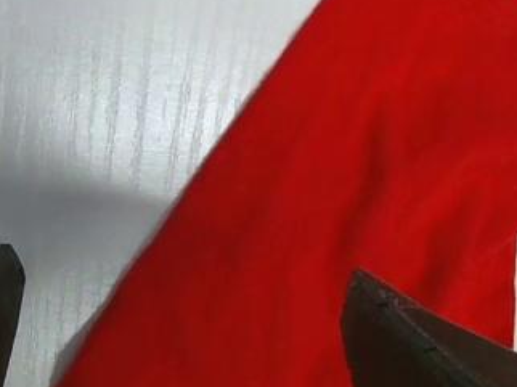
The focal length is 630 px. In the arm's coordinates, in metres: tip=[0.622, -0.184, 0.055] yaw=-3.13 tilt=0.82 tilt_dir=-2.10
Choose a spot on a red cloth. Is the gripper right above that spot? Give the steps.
Red cloth: pixel (423, 121)
Going straight down, the gripper lands at: (131, 256)
Offset right in the image ≈ 0.097 m
Offset up in the image ≈ 0.034 m
Image right, in the arm's axes = (cos(yaw), sin(yaw)) = (cos(-3.13), sin(-3.13)) = (-1.000, -0.012)
Image up, in the arm's axes = (-sin(yaw), cos(yaw)) = (0.012, -1.000)
Move = offset right × image right + offset up × image up = 0.097 × (-1.000, -0.012) + 0.034 × (0.012, -1.000) = (-0.097, -0.035) m
Target = tip + move = (0.622, -0.184) + (-0.097, -0.035) = (0.525, -0.219) m
Distance to move = √((-0.097)² + (-0.035)²) = 0.103 m
Lined up (within 0.02 m)? 0.103 ≥ 0.02, so no
